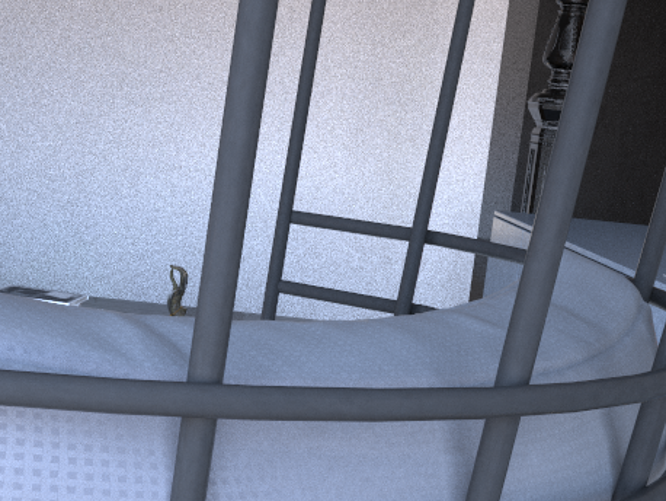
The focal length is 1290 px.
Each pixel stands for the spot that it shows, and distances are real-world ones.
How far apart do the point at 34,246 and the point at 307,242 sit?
1.49 m

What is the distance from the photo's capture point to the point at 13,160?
270 inches

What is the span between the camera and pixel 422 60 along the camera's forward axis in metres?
6.99

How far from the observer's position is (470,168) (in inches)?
279

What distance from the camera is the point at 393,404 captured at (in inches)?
16.8

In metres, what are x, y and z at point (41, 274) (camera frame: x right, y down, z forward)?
(-1.60, 0.13, 6.95)

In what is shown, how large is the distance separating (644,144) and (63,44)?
4392mm

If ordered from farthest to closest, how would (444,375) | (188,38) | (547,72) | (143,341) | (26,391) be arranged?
(547,72), (188,38), (444,375), (143,341), (26,391)

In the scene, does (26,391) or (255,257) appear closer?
(26,391)

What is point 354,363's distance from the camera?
514 millimetres

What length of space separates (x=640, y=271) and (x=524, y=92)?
40.6ft

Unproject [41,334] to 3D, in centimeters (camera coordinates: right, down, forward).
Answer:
(-10, 3, 43)

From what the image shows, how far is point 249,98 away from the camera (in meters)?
0.39

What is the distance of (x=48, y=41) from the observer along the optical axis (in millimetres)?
6803

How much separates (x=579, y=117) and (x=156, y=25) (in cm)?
658

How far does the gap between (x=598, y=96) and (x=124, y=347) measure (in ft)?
0.60

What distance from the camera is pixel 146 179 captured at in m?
6.94

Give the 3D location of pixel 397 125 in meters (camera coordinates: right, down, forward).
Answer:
(0.34, -0.66, 7.02)

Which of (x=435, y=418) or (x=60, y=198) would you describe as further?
(x=60, y=198)

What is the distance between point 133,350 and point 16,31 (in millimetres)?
6642

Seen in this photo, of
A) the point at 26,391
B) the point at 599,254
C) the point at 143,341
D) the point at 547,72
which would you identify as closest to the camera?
the point at 26,391

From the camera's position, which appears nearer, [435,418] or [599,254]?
[435,418]

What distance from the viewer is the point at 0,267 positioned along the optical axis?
273 inches
